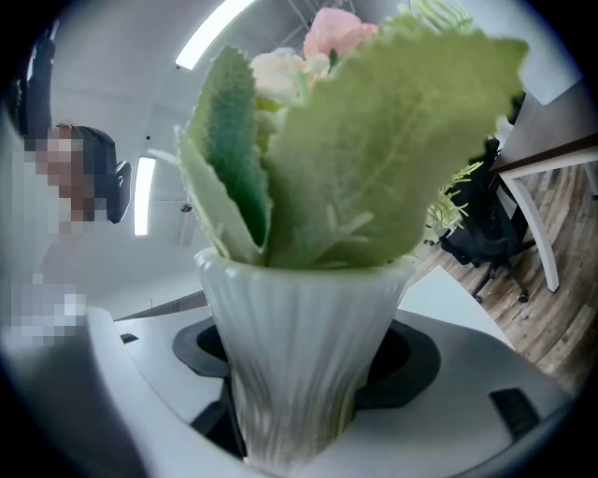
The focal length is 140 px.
How far from the camera would you say the spot at pixel column 177, row 294 is, in cm? A rough figure will do.
About 238 centimeters
closer one? the spot at pixel column 415, row 287 / the spot at pixel column 416, row 305
The spot at pixel column 416, row 305
How far is the spot at pixel column 177, row 294 away from the spot at pixel column 416, row 305, in cm? A rough figure will do.
About 388 centimeters
